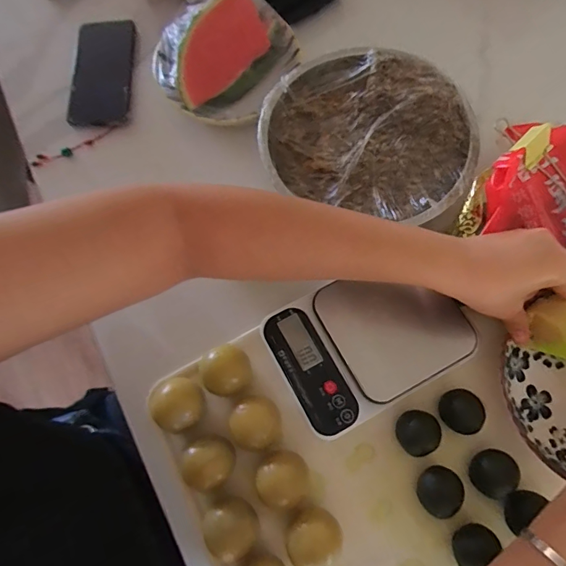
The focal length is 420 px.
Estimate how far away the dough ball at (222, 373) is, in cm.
41.6
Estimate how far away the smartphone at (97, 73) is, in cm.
56.0
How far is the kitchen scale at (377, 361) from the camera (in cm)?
41.5
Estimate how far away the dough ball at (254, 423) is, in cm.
39.5
